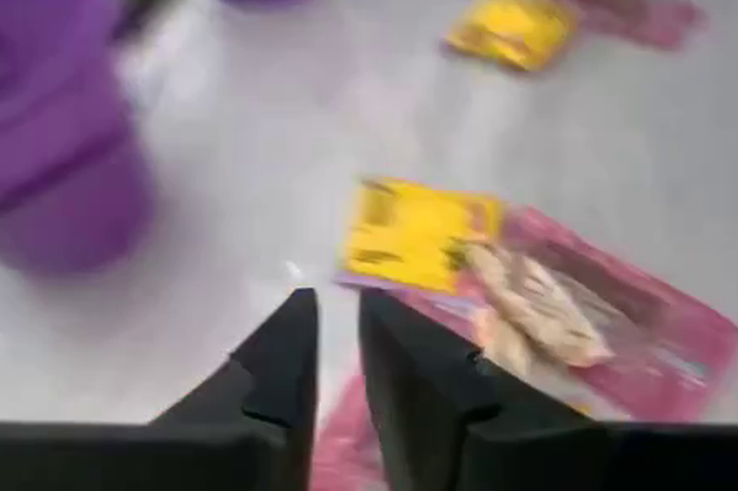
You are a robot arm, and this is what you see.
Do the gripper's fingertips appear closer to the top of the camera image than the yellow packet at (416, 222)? No.
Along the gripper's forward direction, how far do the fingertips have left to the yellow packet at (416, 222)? About 7.2 inches.
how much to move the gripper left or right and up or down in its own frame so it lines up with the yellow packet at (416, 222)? 2.3 inches right, 1.7 inches down.
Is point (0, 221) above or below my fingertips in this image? Above.
